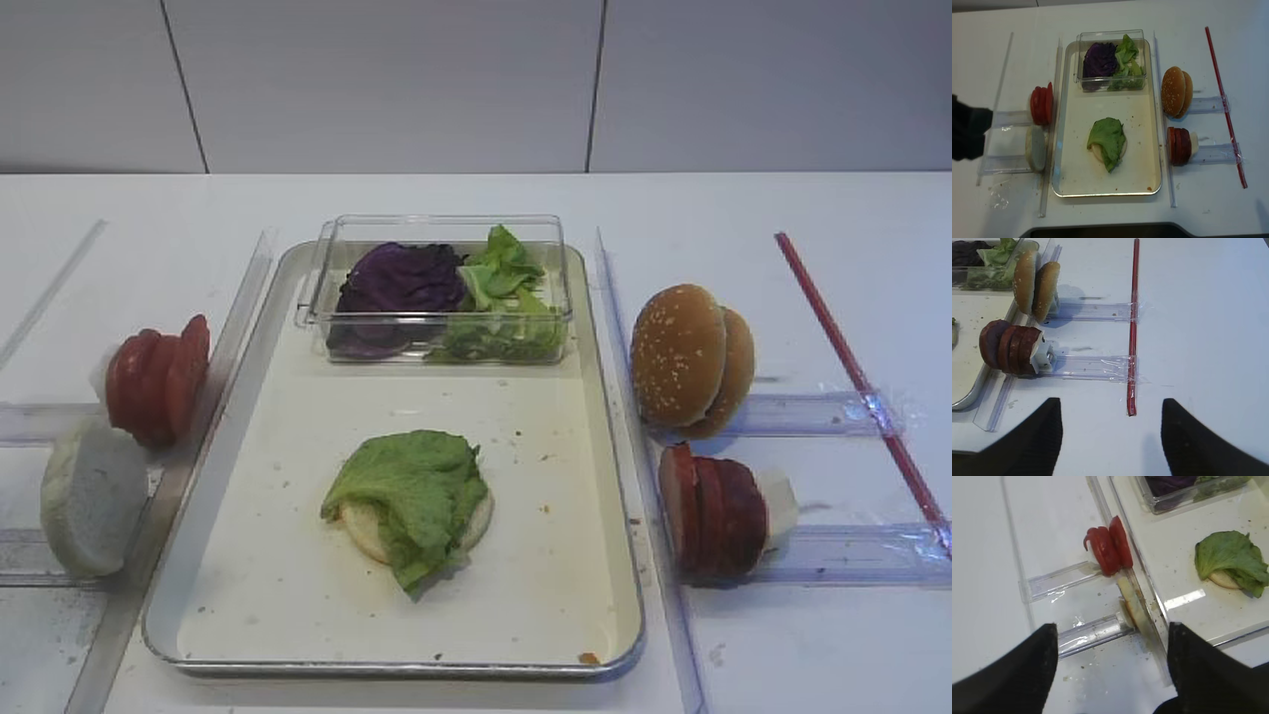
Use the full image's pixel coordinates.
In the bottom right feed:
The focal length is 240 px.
(1) Where does the tomato slices located at (1107, 548) sit laterally compared with the fingertips?
Solution: 4 millimeters to the left
(2) At what distance from the camera does the tomato slices located at (1107, 548) appear?
A: 182 millimeters B: 353 millimeters
Solution: B
